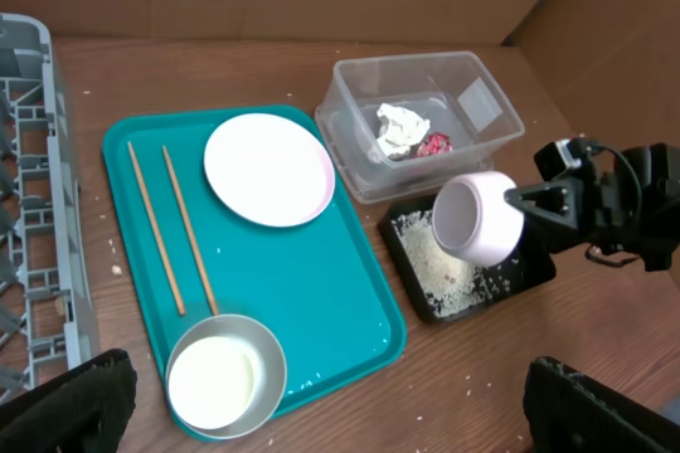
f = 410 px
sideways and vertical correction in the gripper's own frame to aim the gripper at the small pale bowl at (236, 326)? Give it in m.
The alignment correction needed for the small pale bowl at (236, 326) in the gripper's frame is 0.10 m left and 0.22 m down.
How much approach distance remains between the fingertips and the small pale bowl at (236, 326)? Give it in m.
0.28 m or so.
